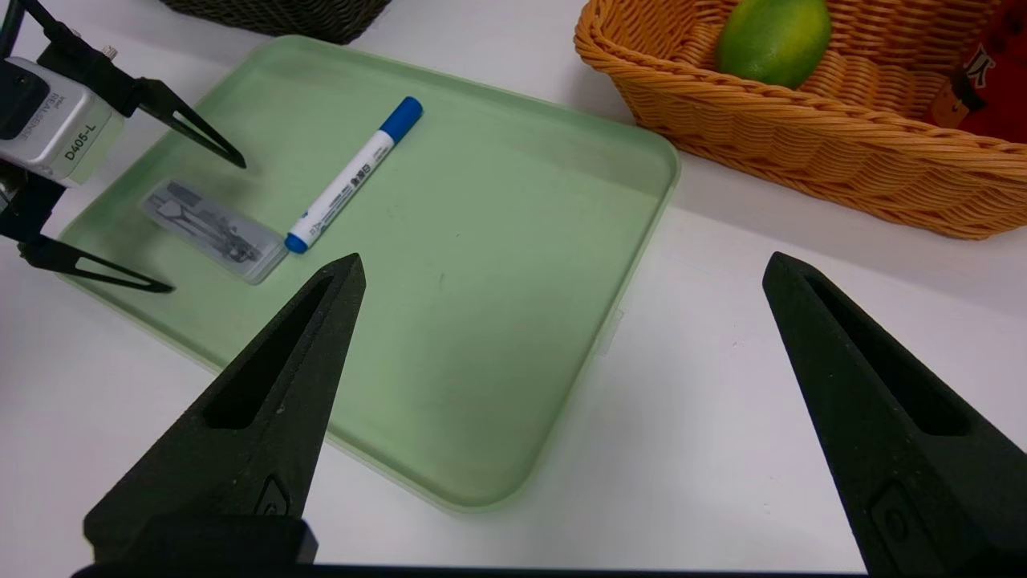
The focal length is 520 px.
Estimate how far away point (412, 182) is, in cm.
36.9
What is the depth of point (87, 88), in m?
0.256
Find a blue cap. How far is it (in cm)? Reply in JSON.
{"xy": [397, 125], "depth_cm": 38.0}
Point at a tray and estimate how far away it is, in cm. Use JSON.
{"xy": [497, 221], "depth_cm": 34.4}
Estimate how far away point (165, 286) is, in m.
0.343
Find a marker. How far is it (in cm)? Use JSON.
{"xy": [343, 185], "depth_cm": 35.7}
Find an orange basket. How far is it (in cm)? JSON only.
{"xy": [832, 139], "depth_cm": 26.6}
